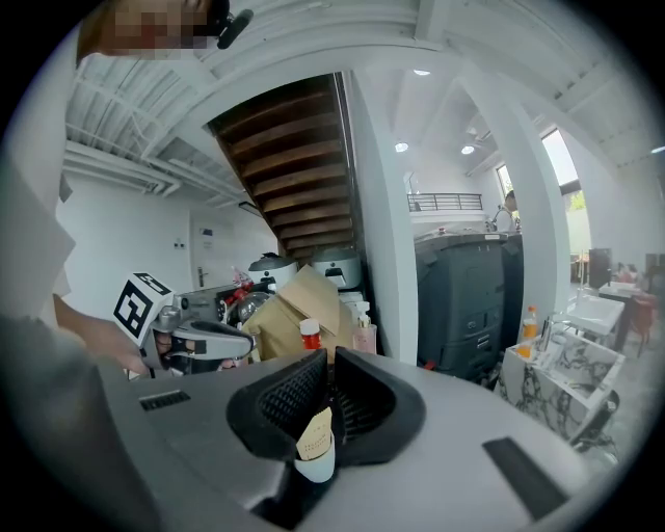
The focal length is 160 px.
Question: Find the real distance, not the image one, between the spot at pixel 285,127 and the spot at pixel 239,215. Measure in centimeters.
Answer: approx. 222.1 centimeters

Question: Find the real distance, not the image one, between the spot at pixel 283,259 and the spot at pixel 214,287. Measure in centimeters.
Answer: approx. 178.3 centimeters

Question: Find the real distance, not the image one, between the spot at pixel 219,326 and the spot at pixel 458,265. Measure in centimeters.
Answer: approx. 96.3 centimeters

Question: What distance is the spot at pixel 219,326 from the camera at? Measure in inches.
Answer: approx. 8.4 inches

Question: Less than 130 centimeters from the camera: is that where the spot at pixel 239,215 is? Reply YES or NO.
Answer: NO

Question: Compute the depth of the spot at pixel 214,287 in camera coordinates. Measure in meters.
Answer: approx. 2.379 meters

